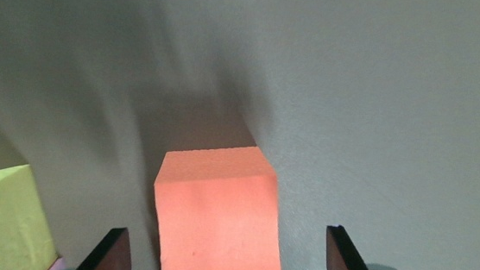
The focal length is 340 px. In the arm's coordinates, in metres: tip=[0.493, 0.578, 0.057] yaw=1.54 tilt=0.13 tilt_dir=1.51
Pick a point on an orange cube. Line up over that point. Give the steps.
Orange cube: at (217, 194)
Spot straight below the gripper: (228, 230)
Gap right in the image ≈ -0.005 m
Gap up in the image ≈ 0.022 m
Image right, in the arm's axes = (cos(yaw), sin(yaw)) = (cos(1.54), sin(1.54)) = (0.031, 1.000)
Image up, in the arm's axes = (-sin(yaw), cos(yaw)) = (-1.000, 0.031)
Move = gap right · image right + gap up · image up = -0.005 · (0.031, 1.000) + 0.022 · (-1.000, 0.031) = (-0.022, -0.004) m
New position = tip + move = (0.493, 0.578) + (-0.022, -0.004) = (0.471, 0.574) m
Length of the move = √((-0.022)² + (-0.004)²) = 0.022 m
Lined up before the move (within 0.02 m)? 0.022 ≥ 0.02, so no
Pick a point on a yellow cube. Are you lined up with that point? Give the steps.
Yellow cube: at (13, 246)
Spot straight below the gripper: (228, 230)
Gap right in the image ≈ -0.113 m
Gap up in the image ≈ -0.013 m
Image right, in the arm's axes = (cos(yaw), sin(yaw)) = (cos(1.54), sin(1.54)) = (0.031, 1.000)
Image up, in the arm's axes = (-sin(yaw), cos(yaw)) = (-1.000, 0.031)
Move = gap right · image right + gap up · image up = -0.113 · (0.031, 1.000) + (-0.013) · (-1.000, 0.031) = (0.009, -0.113) m
New position = tip + move = (0.493, 0.578) + (0.009, -0.113) = (0.502, 0.465) m
Length of the move = √(0.009² + (-0.113)²) = 0.113 m
Lined up (within 0.02 m)? 0.113 ≥ 0.02, so no
